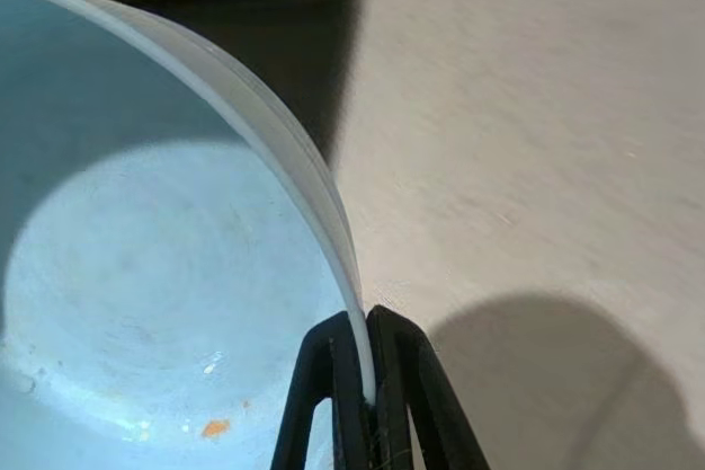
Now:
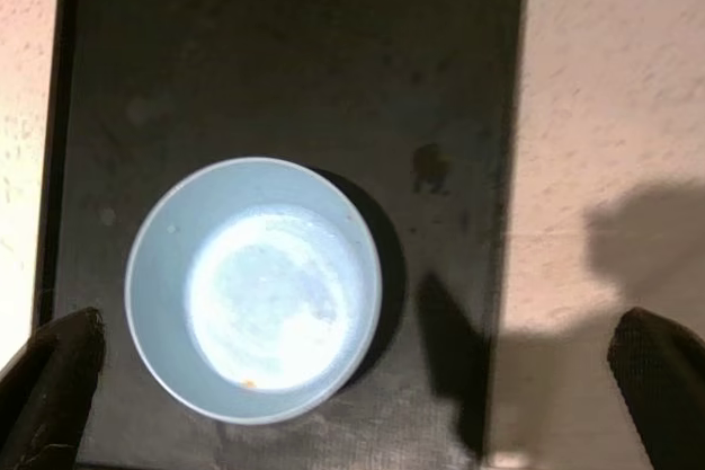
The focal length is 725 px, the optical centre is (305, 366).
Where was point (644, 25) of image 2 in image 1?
[447, 149]
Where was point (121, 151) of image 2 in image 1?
hidden
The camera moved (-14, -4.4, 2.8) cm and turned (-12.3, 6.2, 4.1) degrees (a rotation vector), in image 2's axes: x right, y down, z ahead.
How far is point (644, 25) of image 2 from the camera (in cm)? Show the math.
In image 1: (447, 149)
Lens distortion: small
Corrected for the turn = (447, 149) rotated by (12.3, -6.2, -4.1) degrees = (353, -38)
Disparity in x = 353 - 644 = -291 px
Pixels from centre = 353 - 305 = 48 px
Depth = (focal length · move right - pixels from centre · move ahead) / disparity = (725 · (-14) - 48 · 2.8) / (-291) = (-10150 - 134.4) / (-291) = -10284.4 / (-291) = 35.3 cm
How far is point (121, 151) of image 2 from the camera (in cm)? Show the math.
In image 1: hidden, so can't triangulate
Depth by eye ≈ 40.2 cm
